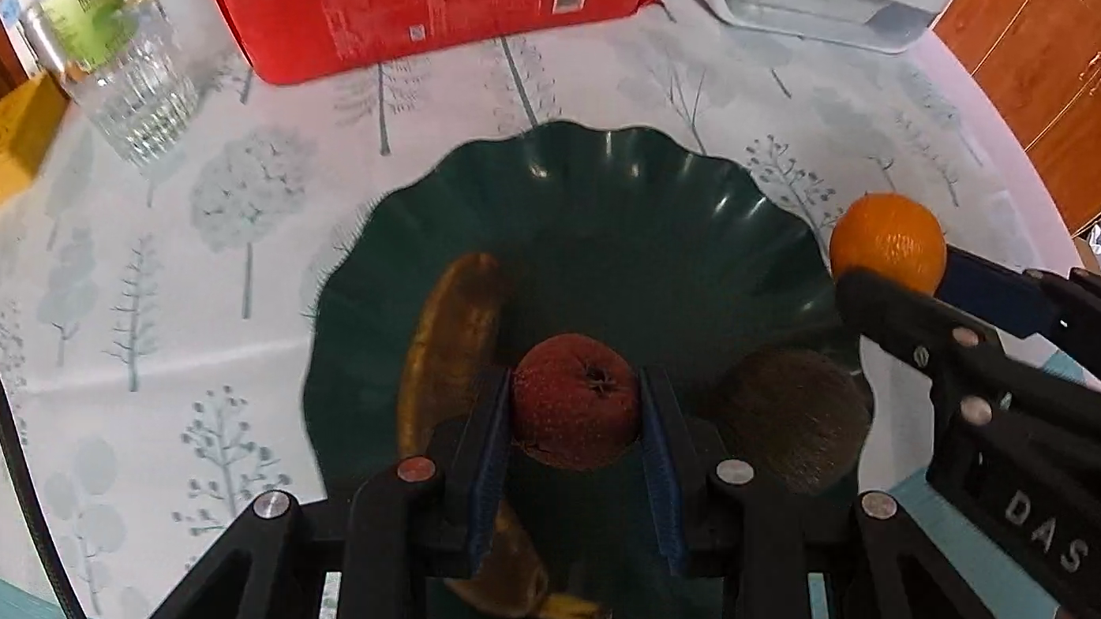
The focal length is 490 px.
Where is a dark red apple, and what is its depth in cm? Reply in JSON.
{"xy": [576, 408], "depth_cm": 10.1}
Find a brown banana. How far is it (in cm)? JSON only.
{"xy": [458, 326], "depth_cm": 17.3}
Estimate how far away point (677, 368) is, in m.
0.200
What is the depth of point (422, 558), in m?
0.064
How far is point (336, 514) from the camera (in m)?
0.069
